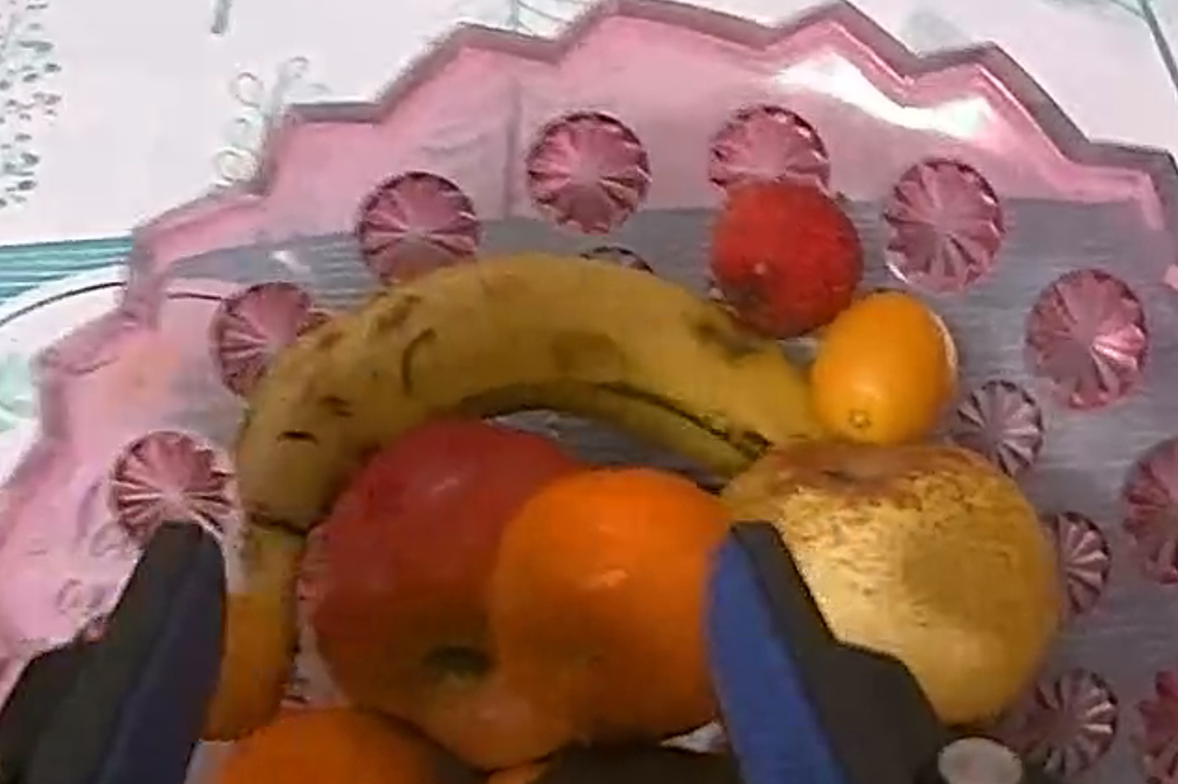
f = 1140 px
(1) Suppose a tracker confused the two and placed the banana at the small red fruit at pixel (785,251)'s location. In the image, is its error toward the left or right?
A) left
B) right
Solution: B
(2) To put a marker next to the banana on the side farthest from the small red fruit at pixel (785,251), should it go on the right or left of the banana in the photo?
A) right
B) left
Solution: B
